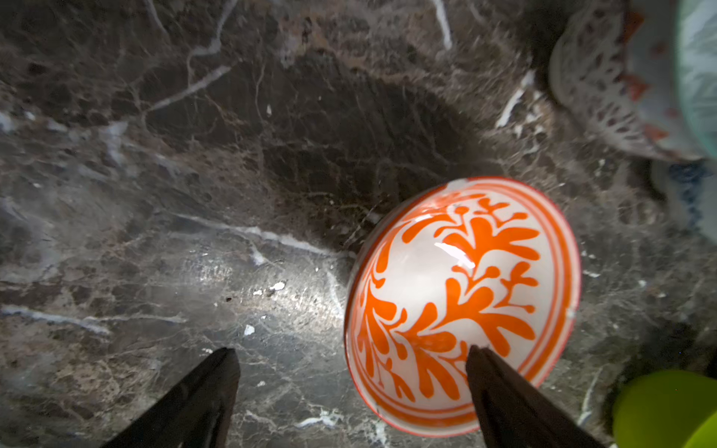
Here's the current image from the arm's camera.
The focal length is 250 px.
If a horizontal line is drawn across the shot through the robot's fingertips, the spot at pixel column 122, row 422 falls below it.
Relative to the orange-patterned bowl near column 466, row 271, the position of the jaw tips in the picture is lower.
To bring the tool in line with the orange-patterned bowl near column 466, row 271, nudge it right.
